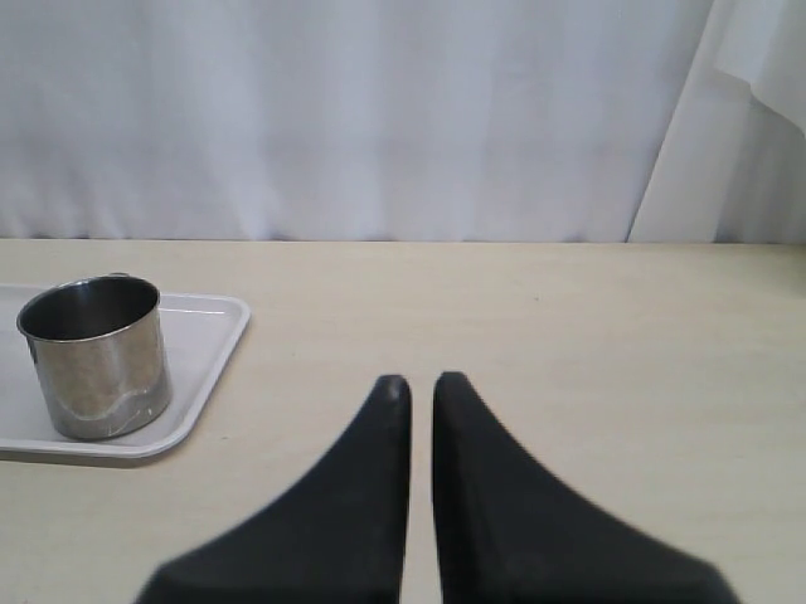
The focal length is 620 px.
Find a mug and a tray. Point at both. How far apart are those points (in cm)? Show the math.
Mug: at (107, 374), depth: about 39.0 cm
Tray: at (203, 326), depth: about 54.1 cm
Difference in the image plane: about 2.1 cm
Depth difference = 54.1 - 39.0 = 15.1 cm
Total distance = sqrt(difference in the image plane^2 + depth difference^2) = sqrt(2.1^2 + 15.1^2) = 15.2 cm
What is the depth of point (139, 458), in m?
0.397
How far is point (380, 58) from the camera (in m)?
0.625
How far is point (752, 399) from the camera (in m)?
0.479
